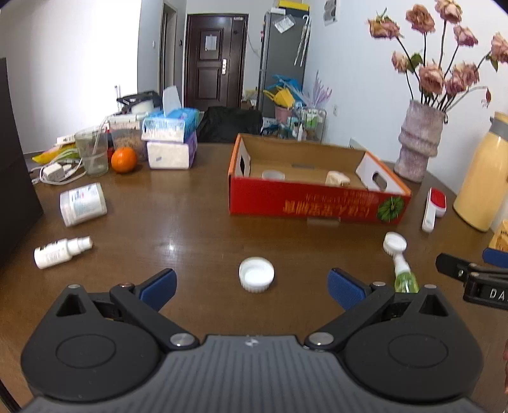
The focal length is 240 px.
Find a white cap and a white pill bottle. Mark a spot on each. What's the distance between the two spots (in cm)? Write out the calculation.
White cap: at (256, 279), depth ≈ 26.4 cm
White pill bottle: at (82, 204), depth ≈ 31.6 cm
Gap across the image ≈ 29.7 cm
Depth gap = 31.6 − 26.4 = 5.2 cm
Total distance = √(gap across the image² + depth gap²) = √(29.7² + 5.2²) = 30.2 cm
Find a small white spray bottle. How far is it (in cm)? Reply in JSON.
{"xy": [60, 248], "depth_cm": 24.4}
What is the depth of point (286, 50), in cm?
245.4
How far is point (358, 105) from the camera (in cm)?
140.6
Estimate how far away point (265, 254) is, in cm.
31.8
